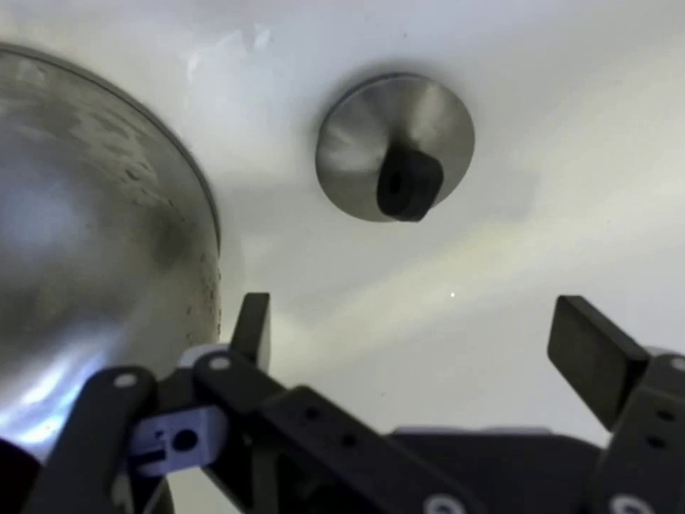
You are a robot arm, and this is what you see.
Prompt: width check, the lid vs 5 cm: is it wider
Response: yes

